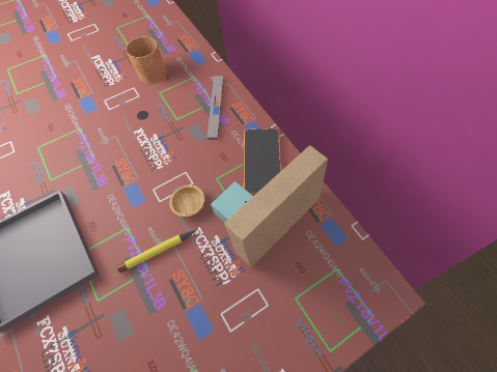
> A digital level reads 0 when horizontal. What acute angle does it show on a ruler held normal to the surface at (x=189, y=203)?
90 degrees
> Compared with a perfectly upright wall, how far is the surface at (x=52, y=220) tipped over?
90 degrees
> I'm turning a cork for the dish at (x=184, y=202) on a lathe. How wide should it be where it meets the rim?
0.05 m
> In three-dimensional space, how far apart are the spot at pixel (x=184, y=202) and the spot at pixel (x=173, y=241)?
0.08 m
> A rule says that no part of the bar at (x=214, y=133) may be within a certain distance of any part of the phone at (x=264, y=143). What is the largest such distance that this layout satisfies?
0.05 m
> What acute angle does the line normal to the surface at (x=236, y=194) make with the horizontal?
90 degrees
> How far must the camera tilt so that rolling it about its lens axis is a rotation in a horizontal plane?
28 degrees
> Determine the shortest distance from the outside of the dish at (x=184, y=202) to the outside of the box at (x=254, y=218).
0.10 m
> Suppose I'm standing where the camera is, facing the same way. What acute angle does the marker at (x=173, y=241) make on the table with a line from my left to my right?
27 degrees
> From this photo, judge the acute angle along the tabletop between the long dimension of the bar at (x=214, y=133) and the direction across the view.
88 degrees
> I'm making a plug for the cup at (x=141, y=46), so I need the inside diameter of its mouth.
0.06 m
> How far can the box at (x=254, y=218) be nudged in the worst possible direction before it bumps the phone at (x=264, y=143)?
0.02 m
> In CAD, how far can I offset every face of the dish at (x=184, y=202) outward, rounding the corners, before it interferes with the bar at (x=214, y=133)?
0.11 m
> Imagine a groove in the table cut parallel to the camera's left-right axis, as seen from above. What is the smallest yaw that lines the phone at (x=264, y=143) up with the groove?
90 degrees
